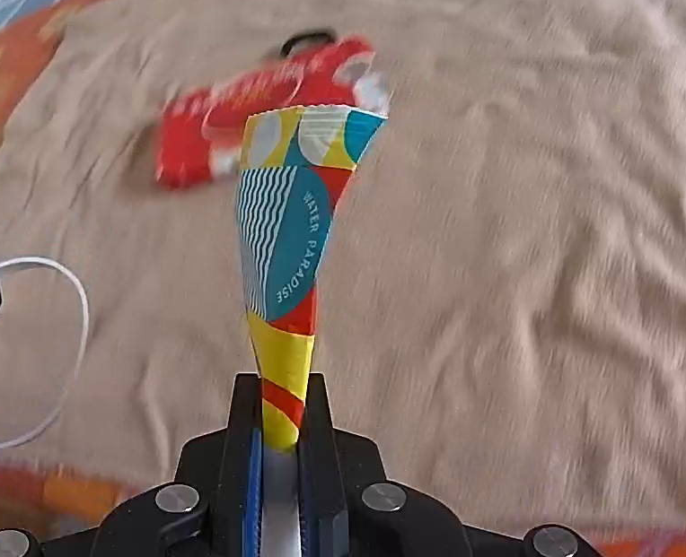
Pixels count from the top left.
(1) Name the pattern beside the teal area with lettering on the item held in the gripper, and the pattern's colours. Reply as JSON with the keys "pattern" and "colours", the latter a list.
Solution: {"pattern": "wavy stripes", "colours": ["white", "teal"]}
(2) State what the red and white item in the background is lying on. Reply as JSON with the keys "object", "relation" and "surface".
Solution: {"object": "red and white item", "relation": "on", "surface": "beige cloth"}
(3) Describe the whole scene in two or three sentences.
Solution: A black two-fingered gripper holds a narrow, colourful wrapper upright, with the words "WATER PARADISE" printed on it. Behind it, a blurry red and white item lies on a wrinkled beige cloth, with something black just beyond it. A white cable loops in from the left, and orange patterned fabric shows at the edges of the cloth.
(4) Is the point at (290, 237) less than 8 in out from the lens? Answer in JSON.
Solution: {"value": true}
